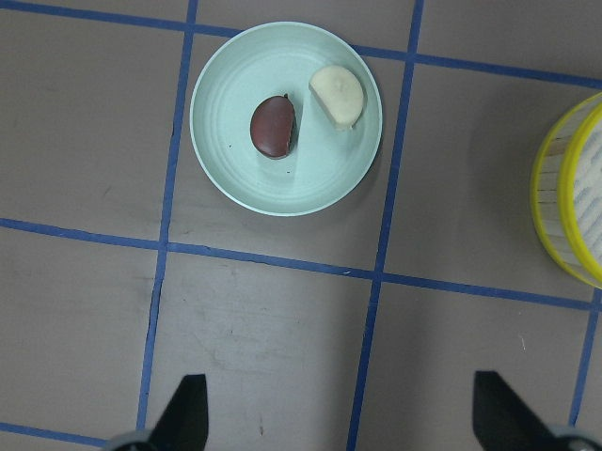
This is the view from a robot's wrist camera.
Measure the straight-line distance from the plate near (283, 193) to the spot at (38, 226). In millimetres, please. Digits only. 279
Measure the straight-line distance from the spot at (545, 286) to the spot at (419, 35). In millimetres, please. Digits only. 305
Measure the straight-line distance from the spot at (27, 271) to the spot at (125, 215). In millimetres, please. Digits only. 130
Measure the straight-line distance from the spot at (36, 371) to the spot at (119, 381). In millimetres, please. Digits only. 98
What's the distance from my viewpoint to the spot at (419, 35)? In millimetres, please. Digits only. 465
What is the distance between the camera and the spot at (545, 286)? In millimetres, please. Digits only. 477
